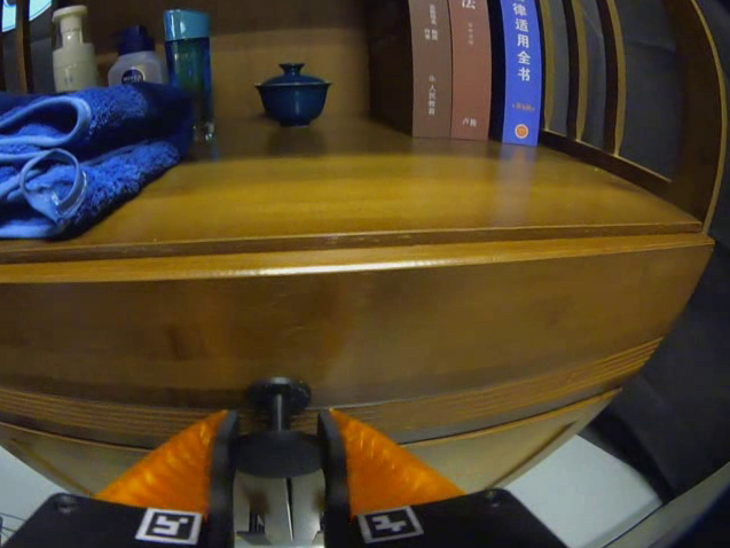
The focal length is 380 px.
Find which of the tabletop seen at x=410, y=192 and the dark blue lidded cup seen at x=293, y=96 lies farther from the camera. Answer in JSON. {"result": "dark blue lidded cup"}
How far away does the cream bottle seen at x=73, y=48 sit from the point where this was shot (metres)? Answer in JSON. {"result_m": 0.200}
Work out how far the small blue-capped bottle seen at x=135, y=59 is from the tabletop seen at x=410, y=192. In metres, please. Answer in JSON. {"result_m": 0.297}
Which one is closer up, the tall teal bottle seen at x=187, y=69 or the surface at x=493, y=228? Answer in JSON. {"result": "surface at x=493, y=228"}
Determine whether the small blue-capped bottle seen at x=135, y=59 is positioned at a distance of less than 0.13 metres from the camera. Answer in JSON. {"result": false}
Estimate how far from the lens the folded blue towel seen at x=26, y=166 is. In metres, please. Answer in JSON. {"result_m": 0.086}
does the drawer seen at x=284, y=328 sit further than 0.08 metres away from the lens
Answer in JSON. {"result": true}
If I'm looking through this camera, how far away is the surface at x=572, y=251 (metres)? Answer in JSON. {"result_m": 0.133}
